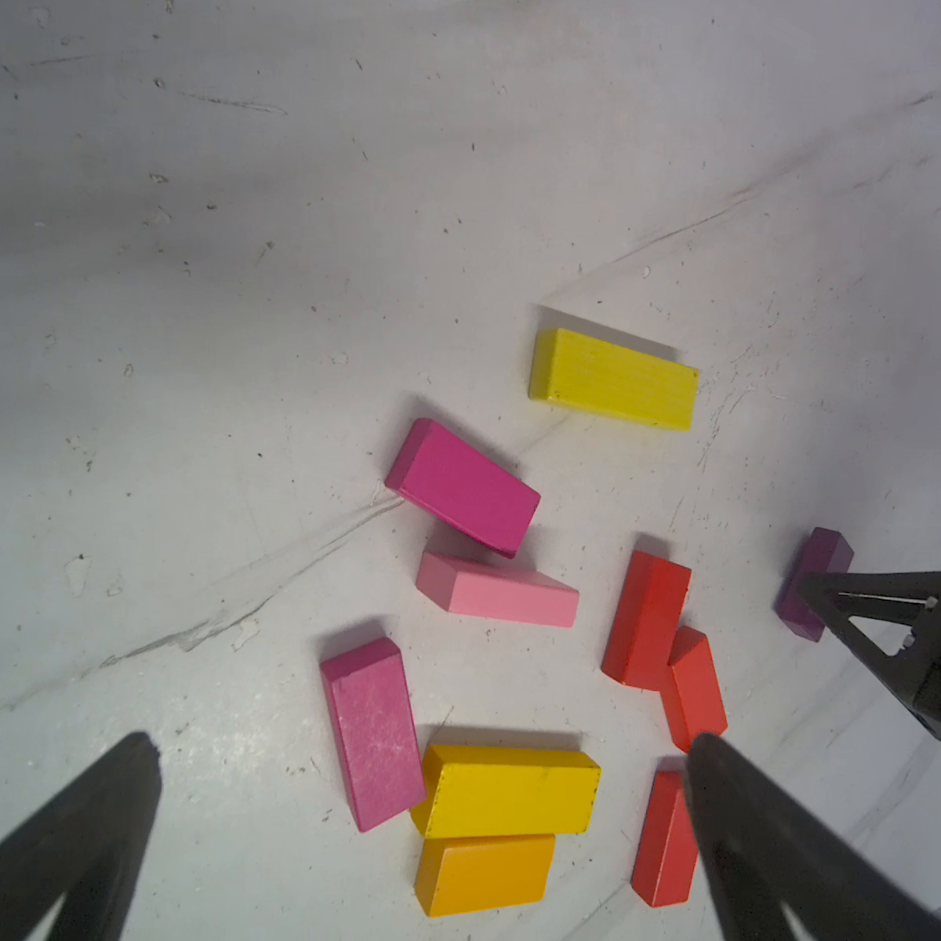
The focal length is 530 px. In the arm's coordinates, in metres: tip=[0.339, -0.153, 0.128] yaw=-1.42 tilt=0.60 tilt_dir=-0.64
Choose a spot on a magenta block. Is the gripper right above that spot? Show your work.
Magenta block: at (364, 681)
Spot straight below the gripper: (295, 594)
Error right in the image ≈ 0.022 m
Error up in the image ≈ -0.029 m
Image right, in the arm's axes = (cos(yaw), sin(yaw)) = (cos(-1.42), sin(-1.42)) = (0.150, -0.989)
Image up, in the arm's axes = (-sin(yaw), cos(yaw)) = (0.989, 0.150)
Move = error right × image right + error up × image up = 0.022 × (0.150, -0.989) + (-0.029) × (0.989, 0.150) = (-0.025, -0.026) m
New position = tip + move = (0.339, -0.153) + (-0.025, -0.026) = (0.314, -0.179) m
Length of the move = √((-0.025)² + (-0.026)²) = 0.036 m
Lined up (within 0.02 m)? 0.036 ≥ 0.02, so no
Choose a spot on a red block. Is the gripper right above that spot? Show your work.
Red block: at (656, 583)
Spot straight below the gripper: (295, 594)
Error right in the image ≈ 0.173 m
Error up in the image ≈ -0.013 m, ignoring height (the point only appears above the landing spot because of the viewpoint)
Image right, in the arm's axes = (cos(yaw), sin(yaw)) = (cos(-1.42), sin(-1.42)) = (0.150, -0.989)
Image up, in the arm's axes = (-sin(yaw), cos(yaw)) = (0.989, 0.150)
Move = error right × image right + error up × image up = 0.173 × (0.150, -0.989) + (-0.013) × (0.989, 0.150) = (0.013, -0.173) m
New position = tip + move = (0.339, -0.153) + (0.013, -0.173) = (0.352, -0.326) m
Length of the move = √(0.013² + (-0.173)²) = 0.173 m
Lined up (within 0.02 m)? 0.173 ≥ 0.02, so no
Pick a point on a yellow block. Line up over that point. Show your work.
Yellow block: at (599, 377)
Spot straight below the gripper: (295, 594)
Error right in the image ≈ 0.129 m
Error up in the image ≈ 0.078 m
Image right, in the arm's axes = (cos(yaw), sin(yaw)) = (cos(-1.42), sin(-1.42)) = (0.150, -0.989)
Image up, in the arm's axes = (-sin(yaw), cos(yaw)) = (0.989, 0.150)
Move = error right × image right + error up × image up = 0.129 × (0.150, -0.989) + 0.078 × (0.989, 0.150) = (0.096, -0.116) m
New position = tip + move = (0.339, -0.153) + (0.096, -0.116) = (0.435, -0.269) m
Length of the move = √(0.096² + (-0.116)²) = 0.151 m
Lined up to begin with (within 0.02 m)? 0.151 ≥ 0.02, so no
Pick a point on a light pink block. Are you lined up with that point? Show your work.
Light pink block: at (474, 590)
Spot straight below the gripper: (295, 594)
Error right in the image ≈ 0.059 m
Error up in the image ≈ 0.002 m
Image right, in the arm's axes = (cos(yaw), sin(yaw)) = (cos(-1.42), sin(-1.42)) = (0.150, -0.989)
Image up, in the arm's axes = (-sin(yaw), cos(yaw)) = (0.989, 0.150)
Move = error right × image right + error up × image up = 0.059 × (0.150, -0.989) + 0.002 × (0.989, 0.150) = (0.011, -0.058) m
New position = tip + move = (0.339, -0.153) + (0.011, -0.058) = (0.350, -0.211) m
Length of the move = √(0.011² + (-0.058)²) = 0.059 m
Lined up (within 0.02 m)? 0.059 ≥ 0.02, so no
